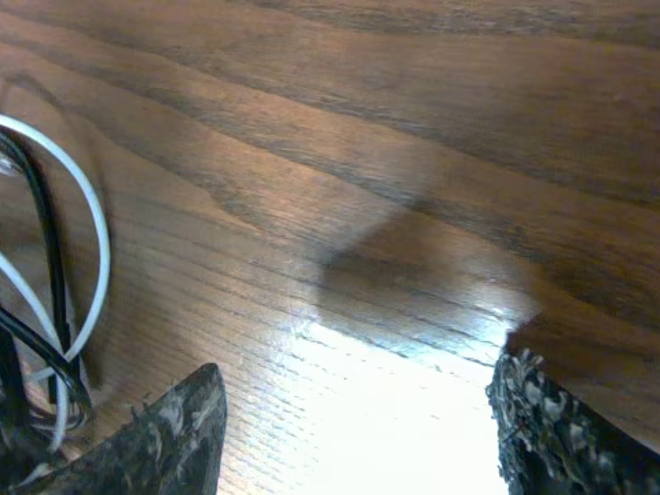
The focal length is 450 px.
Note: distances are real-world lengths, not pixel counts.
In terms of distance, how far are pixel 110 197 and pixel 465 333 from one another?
117 millimetres

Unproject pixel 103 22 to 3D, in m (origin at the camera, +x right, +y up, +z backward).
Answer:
(-0.065, 0.065, -0.131)

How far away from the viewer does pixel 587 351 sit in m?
0.085

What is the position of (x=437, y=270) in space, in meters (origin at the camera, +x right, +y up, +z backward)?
(0.024, -0.005, -0.096)

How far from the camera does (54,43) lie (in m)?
0.143

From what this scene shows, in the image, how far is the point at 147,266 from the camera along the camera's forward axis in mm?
145

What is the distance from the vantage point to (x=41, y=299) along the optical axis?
18.0cm

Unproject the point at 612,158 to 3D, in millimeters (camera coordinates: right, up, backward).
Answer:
(50, 16, -76)

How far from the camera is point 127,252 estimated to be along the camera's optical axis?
14.8 centimetres

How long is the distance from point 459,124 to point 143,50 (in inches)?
3.60

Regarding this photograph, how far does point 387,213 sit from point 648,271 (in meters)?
0.051

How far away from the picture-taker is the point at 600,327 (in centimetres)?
8.3

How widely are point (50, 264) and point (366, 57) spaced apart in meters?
0.140

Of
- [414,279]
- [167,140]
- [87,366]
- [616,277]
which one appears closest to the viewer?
[616,277]

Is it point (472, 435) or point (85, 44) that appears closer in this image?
point (472, 435)

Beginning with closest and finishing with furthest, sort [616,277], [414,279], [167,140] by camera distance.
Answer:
[616,277] → [414,279] → [167,140]

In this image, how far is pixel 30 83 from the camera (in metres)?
0.154

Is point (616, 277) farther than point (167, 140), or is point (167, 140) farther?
point (167, 140)

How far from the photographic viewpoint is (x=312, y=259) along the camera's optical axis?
11.2 centimetres

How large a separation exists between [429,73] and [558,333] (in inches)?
2.28

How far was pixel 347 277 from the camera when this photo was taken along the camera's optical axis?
0.356 ft

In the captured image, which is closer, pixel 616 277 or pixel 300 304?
pixel 616 277

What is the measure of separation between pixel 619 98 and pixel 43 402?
0.719ft
